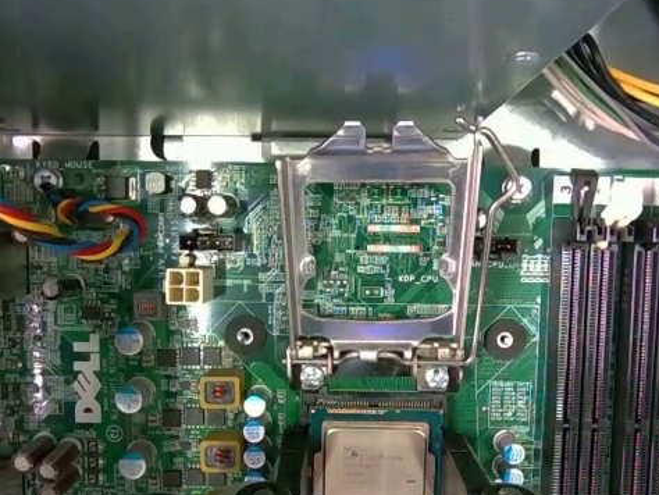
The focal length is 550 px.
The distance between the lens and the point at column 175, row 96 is 11.9cm.
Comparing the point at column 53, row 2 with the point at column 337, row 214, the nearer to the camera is the point at column 53, row 2.
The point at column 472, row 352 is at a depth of 15.5cm.
